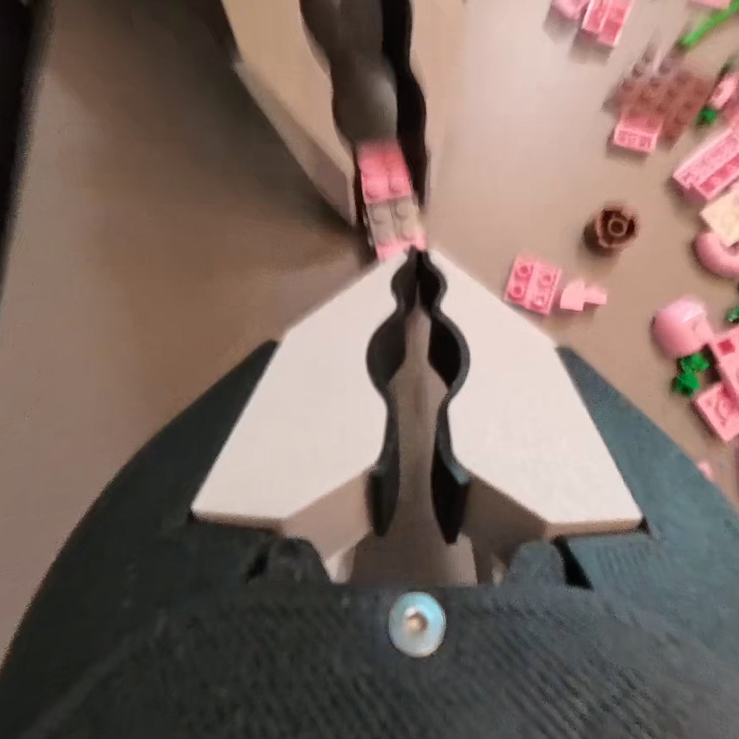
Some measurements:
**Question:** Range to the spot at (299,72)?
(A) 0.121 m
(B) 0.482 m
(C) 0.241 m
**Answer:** A

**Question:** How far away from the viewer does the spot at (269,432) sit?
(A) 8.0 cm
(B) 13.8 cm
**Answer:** A

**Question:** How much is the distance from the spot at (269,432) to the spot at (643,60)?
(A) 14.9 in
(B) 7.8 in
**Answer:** B

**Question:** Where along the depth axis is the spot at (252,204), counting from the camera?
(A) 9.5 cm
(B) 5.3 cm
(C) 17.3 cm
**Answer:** C

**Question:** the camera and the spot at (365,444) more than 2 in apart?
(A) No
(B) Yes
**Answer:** B

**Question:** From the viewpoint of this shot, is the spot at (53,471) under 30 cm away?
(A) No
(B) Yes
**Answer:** B

